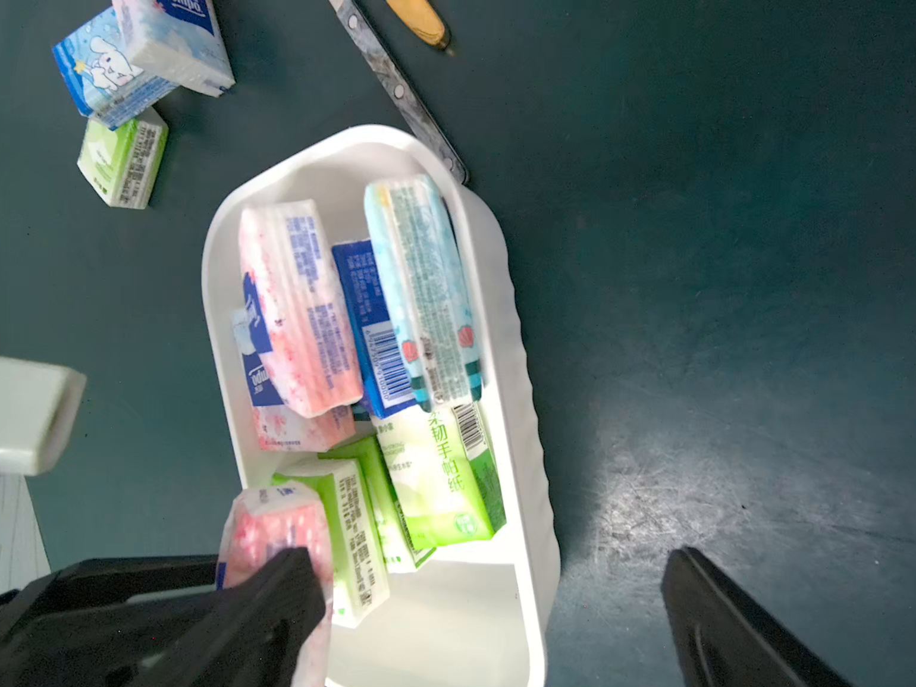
Best lateral move for the gripper to clear the light green pack at (405, 558): right.
For the light green pack at (405, 558) to get to the light blue pack at (116, 90), it must be dragged across the image to the left.
